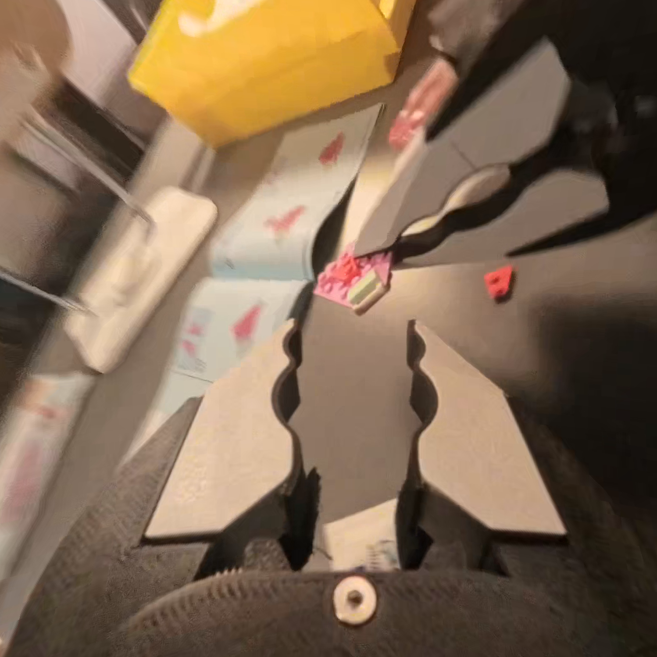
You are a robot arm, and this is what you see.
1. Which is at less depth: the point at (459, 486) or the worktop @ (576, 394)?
The point at (459, 486).
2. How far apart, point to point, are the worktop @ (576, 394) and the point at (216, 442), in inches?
Around 6.1 inches.
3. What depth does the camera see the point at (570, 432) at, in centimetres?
Around 14.5 centimetres.
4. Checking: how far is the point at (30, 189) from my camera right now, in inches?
Around 136.6 inches.
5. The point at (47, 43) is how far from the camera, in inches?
Around 14.3 inches.
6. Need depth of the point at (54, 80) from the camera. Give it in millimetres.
Around 367 millimetres.
